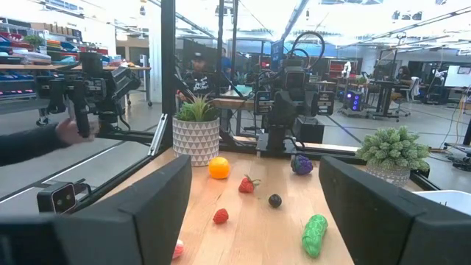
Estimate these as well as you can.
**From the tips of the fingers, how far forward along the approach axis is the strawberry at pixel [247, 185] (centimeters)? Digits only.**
35.2

